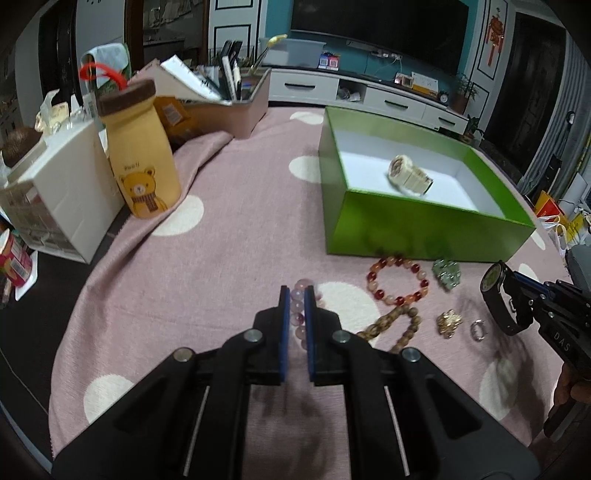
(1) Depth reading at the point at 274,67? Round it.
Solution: 137 cm
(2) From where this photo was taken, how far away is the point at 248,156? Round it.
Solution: 31 cm
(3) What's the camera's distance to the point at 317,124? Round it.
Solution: 42 cm
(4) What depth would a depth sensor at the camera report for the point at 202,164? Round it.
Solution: 27 cm
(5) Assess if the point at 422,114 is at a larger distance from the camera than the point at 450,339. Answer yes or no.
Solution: Yes
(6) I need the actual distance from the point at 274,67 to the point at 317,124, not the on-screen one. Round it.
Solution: 142 cm
